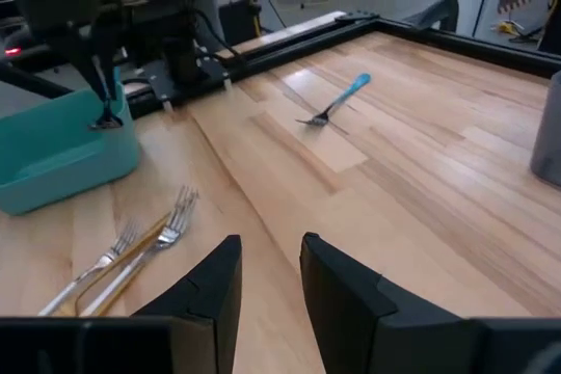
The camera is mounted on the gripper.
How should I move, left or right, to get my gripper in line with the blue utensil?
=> Looks like right.
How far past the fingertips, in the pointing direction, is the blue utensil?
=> Approx. 13.2 inches.
